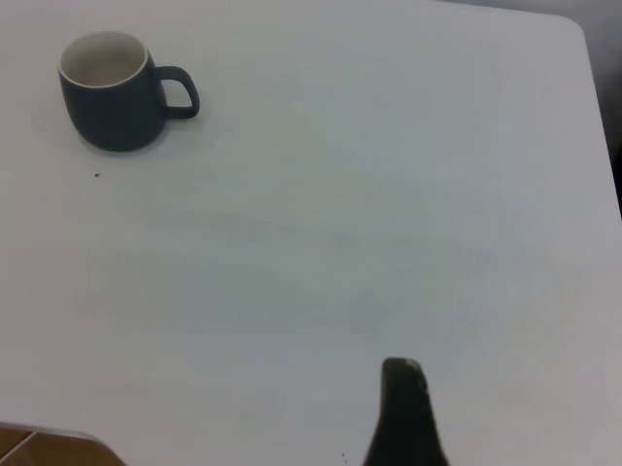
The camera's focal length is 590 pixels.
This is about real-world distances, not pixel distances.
The point at (17, 95) and the point at (316, 60) are 13.0 inches apart.
Of the point at (581, 92) and the point at (377, 258), the one with the larger depth is the point at (581, 92).
The image puts the point at (531, 150) at a depth of 24.6 inches.
